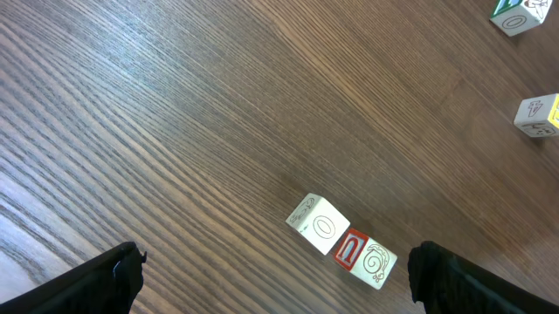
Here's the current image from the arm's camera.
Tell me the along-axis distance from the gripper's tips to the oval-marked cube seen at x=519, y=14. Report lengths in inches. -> 8.8 inches.
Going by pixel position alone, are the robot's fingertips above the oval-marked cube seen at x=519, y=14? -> No.
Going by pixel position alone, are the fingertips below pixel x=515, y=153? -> Yes.
